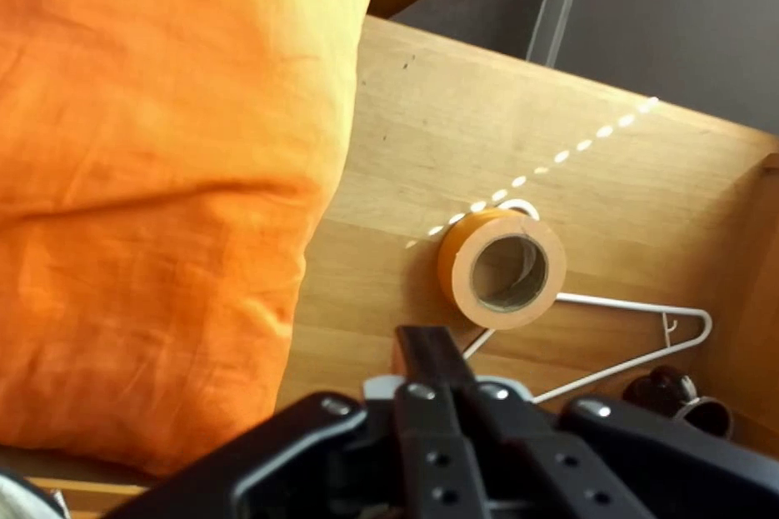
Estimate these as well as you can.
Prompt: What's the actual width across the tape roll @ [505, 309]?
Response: 12.6 centimeters

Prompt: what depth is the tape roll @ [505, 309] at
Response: 62.4 centimeters

